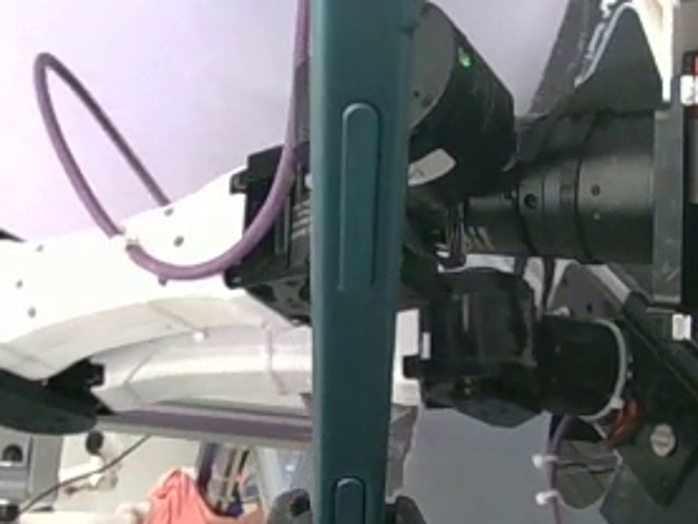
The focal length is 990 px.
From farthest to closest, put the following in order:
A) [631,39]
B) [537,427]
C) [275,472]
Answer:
[275,472] > [537,427] > [631,39]

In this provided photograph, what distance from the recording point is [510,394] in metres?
0.57

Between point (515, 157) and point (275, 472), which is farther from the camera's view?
point (275, 472)

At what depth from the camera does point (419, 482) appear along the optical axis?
0.91 meters

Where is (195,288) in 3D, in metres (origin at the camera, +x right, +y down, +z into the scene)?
(-0.072, 0.013, 0.467)

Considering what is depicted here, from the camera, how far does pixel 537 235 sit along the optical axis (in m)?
0.39

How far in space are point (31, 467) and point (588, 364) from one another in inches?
26.28

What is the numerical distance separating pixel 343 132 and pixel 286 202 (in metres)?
0.36

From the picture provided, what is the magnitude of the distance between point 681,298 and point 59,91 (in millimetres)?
573

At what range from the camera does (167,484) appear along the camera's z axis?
1530 millimetres

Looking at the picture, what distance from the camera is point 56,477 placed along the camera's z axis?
3.407 feet

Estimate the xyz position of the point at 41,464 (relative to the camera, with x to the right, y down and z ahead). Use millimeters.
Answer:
(-326, 215, 1035)

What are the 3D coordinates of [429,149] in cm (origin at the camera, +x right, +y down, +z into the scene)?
(2.8, -3.8, 34.9)

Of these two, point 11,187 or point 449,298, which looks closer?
point 449,298

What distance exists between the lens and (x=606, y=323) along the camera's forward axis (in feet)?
2.06

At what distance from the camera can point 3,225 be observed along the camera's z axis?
32.51 inches

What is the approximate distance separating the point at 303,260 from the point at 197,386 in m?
0.18

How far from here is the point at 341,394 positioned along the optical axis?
98mm

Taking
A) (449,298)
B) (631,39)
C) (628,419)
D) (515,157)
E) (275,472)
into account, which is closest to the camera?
(515,157)

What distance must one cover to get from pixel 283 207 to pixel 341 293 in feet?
1.14

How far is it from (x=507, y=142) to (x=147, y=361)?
0.28m

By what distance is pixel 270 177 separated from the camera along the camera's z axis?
1.462ft
